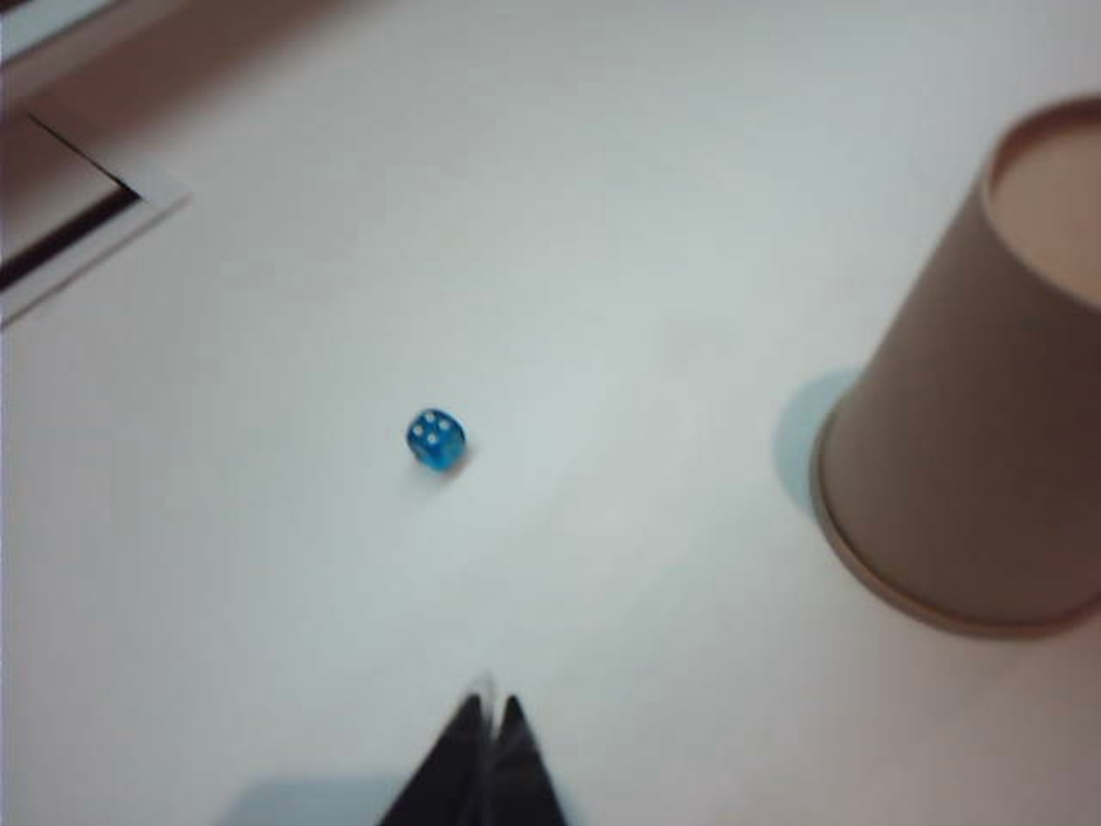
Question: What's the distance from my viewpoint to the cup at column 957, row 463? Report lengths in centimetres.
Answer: 14.2 centimetres.

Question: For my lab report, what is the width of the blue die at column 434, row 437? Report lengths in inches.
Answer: 0.6 inches.

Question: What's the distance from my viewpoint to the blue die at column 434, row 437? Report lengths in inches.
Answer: 8.0 inches.

